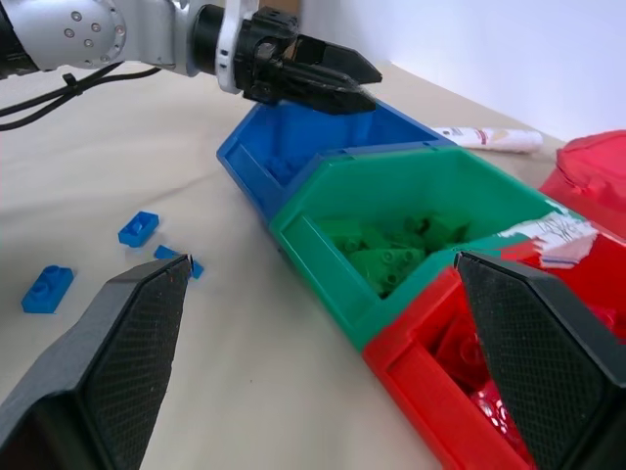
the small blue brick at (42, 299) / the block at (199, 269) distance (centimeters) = 9
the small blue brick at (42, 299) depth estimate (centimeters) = 22
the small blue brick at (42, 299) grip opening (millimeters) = 17
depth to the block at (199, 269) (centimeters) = 27
